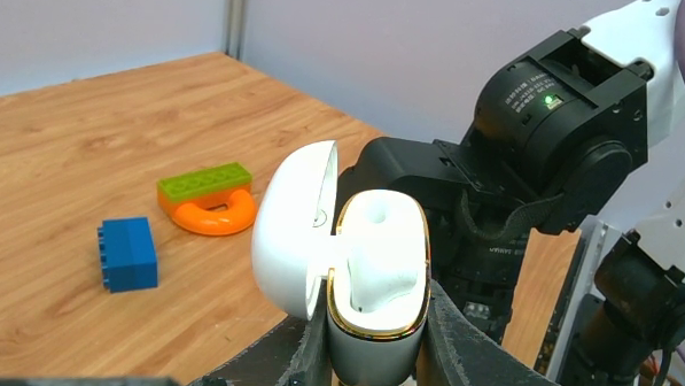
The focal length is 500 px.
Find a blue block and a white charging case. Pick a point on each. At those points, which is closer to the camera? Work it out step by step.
Blue block: pixel (125, 242), depth ≈ 43.2 cm
White charging case: pixel (372, 257), depth ≈ 10.6 cm
Comparison: 10.6 < 43.2
Closer to the camera: white charging case
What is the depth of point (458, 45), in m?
0.749
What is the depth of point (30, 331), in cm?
37.7
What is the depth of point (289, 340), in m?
0.096
